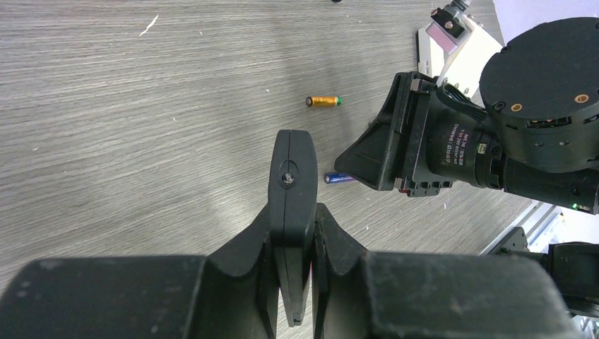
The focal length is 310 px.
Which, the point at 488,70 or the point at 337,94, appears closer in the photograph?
the point at 488,70

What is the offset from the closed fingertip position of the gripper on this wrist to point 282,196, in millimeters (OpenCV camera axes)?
(-2, -11, -63)

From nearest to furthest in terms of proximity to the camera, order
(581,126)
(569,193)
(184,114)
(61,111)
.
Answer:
1. (581,126)
2. (569,193)
3. (61,111)
4. (184,114)

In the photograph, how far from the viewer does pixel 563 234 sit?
661 millimetres

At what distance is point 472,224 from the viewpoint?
47.3 cm

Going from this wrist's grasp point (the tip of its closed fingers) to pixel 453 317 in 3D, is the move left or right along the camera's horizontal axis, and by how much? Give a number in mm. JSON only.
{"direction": "right", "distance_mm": 18}

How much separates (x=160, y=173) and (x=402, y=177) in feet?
0.638

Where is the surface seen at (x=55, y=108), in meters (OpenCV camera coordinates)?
(-0.170, -0.043, 0.210)

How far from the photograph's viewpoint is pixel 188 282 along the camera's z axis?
0.112 feet

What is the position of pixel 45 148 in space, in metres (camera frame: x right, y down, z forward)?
(-0.172, -0.015, 0.204)

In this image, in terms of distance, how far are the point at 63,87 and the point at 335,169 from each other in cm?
24.6

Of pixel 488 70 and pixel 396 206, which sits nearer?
pixel 488 70

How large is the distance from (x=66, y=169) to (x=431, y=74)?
429mm

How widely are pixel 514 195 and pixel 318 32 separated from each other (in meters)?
0.481

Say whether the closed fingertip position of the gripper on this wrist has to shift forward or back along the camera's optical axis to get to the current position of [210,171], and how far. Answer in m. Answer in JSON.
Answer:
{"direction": "forward", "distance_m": 0.114}

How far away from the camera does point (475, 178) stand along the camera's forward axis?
22.1cm

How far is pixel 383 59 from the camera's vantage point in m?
0.407

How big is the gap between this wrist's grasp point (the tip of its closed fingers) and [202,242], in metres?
0.135

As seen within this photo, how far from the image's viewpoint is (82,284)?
0.105ft

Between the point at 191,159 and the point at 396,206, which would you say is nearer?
the point at 191,159

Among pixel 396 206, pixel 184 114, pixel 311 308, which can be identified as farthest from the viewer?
pixel 396 206

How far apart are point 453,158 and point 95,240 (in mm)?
266

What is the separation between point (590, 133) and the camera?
0.442ft

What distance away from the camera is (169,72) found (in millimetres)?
255

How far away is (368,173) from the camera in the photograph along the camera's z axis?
28.8 cm

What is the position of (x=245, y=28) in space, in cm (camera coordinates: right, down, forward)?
(-5.3, -14.0, 29.9)

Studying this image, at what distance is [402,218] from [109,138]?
12.91 inches
